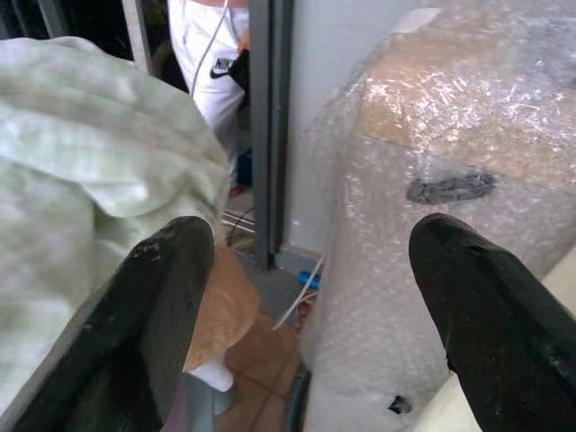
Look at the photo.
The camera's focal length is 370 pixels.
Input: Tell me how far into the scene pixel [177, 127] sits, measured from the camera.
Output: 26.1 centimetres.
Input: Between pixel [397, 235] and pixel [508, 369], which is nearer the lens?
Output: Pixel [508, 369].
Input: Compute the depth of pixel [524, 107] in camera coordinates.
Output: 20.9 centimetres.
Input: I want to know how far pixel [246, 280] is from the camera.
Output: 37.3 centimetres.
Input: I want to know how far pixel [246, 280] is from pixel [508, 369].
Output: 32.5 centimetres.
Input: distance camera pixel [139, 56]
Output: 104.9 centimetres.
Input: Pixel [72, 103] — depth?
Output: 20.2 centimetres.
